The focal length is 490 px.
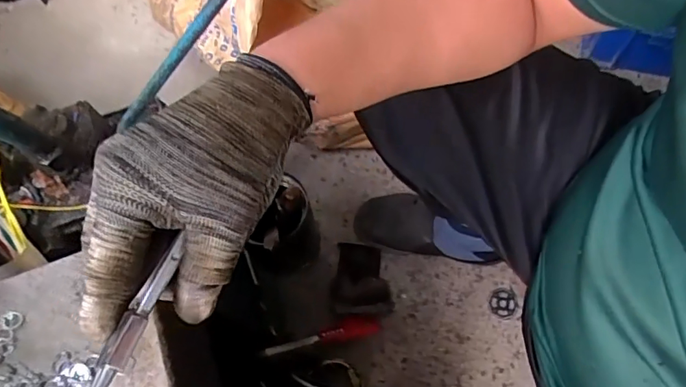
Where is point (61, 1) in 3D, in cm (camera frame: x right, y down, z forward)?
(-63.0, -43.5, 116.3)

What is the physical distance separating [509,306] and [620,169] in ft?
1.669

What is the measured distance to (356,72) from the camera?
0.313 metres

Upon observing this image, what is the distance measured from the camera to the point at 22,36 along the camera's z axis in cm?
111.2

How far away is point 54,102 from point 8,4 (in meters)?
0.313

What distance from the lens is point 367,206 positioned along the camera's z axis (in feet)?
2.782

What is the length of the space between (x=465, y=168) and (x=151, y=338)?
30.4 cm

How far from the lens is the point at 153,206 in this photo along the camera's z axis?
249mm

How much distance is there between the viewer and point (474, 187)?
0.473 metres

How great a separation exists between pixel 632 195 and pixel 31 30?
4.049 feet

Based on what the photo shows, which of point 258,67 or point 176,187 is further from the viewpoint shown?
point 258,67

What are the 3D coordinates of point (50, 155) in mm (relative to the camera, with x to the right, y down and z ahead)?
(-290, -38, 519)

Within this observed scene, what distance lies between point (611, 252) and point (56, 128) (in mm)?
573

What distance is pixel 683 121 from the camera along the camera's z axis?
251mm

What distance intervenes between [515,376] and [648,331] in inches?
20.49

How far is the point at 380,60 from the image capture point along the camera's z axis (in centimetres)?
31.5

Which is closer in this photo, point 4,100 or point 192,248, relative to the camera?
point 192,248

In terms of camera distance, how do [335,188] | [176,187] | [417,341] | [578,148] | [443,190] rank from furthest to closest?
[335,188]
[417,341]
[443,190]
[578,148]
[176,187]

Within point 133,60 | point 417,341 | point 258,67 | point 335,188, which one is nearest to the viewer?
point 258,67

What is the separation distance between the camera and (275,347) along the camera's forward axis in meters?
0.760

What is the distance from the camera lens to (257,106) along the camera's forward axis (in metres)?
0.268

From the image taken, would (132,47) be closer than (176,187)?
No

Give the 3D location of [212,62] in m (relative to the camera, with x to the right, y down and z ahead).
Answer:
(-0.223, -0.228, 0.872)
